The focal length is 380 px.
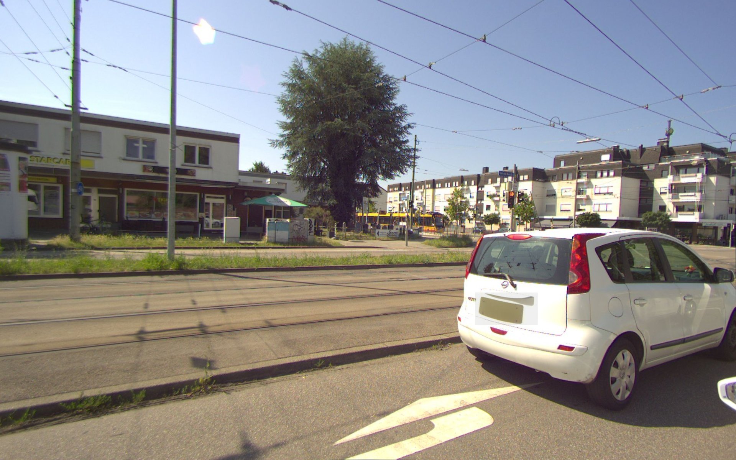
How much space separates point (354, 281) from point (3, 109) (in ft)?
78.1

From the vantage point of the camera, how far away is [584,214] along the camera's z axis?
60.7m

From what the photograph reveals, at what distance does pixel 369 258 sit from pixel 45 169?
20.9 metres

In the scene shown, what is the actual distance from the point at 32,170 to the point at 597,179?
72.2 meters

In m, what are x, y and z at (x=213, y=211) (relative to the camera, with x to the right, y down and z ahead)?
(-13.50, -1.75, 32.45)

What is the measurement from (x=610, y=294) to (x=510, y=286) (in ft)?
2.66

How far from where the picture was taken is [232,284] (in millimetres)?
8290

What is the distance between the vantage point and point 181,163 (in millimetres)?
24961

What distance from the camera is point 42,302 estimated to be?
5.99 m

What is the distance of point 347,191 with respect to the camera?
125 ft

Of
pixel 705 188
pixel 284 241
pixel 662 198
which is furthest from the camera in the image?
pixel 662 198

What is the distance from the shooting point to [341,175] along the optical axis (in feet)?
123

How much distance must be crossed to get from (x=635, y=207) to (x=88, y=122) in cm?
7511

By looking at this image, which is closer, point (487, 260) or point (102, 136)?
point (487, 260)

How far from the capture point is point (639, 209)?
212 feet

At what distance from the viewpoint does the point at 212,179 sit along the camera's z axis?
26008 millimetres

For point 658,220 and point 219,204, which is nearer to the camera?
point 219,204

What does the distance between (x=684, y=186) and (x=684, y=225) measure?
19.2 feet

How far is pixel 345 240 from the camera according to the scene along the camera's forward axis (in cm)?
2519

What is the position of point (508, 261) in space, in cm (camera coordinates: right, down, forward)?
(150, 30, 411)

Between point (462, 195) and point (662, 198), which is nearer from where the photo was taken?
point (662, 198)

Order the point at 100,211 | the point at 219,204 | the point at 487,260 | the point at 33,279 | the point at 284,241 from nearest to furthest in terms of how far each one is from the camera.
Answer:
the point at 487,260 → the point at 33,279 → the point at 284,241 → the point at 100,211 → the point at 219,204

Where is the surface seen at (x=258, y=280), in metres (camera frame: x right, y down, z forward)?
(-2.61, 1.07, 8.76)
